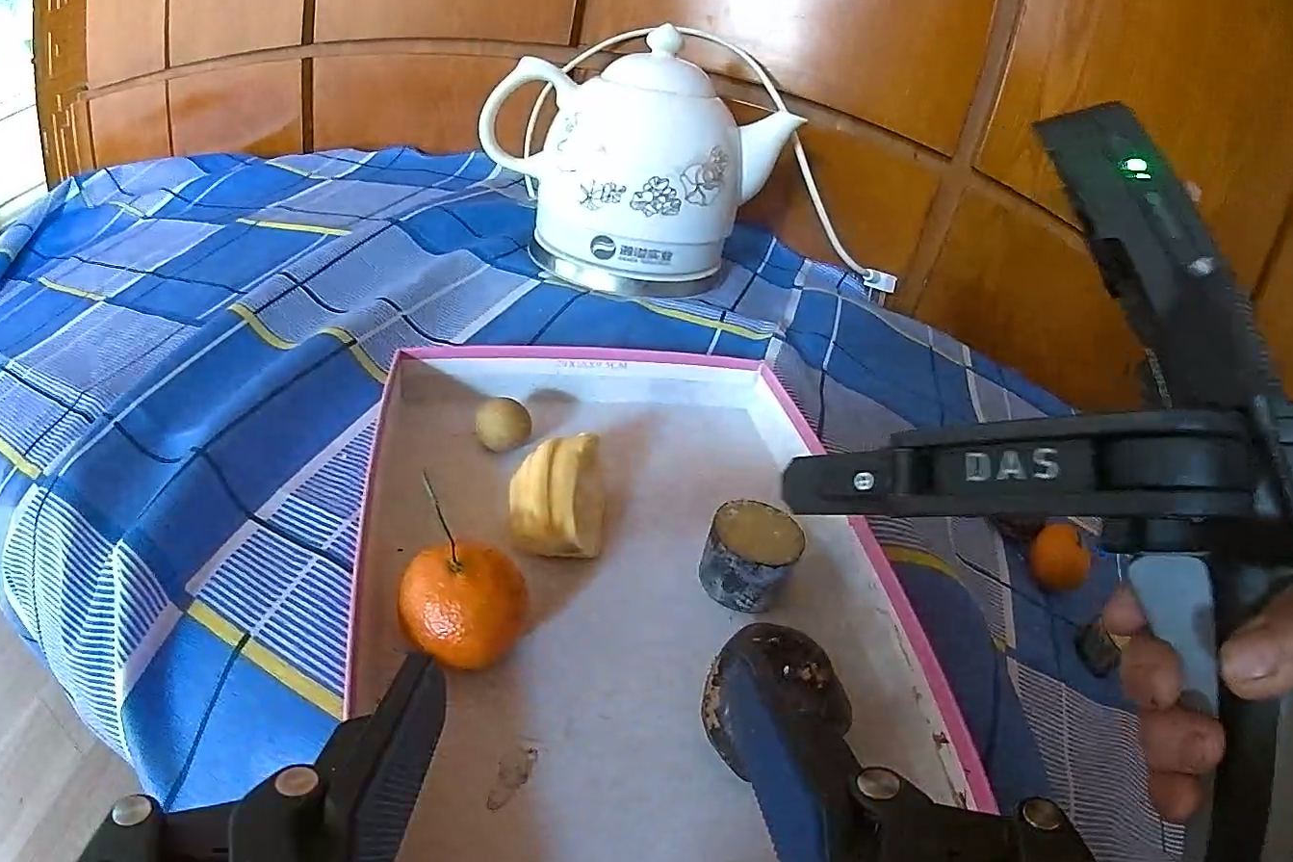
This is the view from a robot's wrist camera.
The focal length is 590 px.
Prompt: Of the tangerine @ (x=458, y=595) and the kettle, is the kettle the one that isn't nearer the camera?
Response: yes

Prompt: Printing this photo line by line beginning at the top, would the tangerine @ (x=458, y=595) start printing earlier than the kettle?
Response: no

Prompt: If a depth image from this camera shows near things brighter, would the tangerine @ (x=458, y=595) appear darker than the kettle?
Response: no

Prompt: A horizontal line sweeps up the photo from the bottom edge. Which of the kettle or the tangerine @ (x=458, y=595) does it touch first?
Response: the tangerine

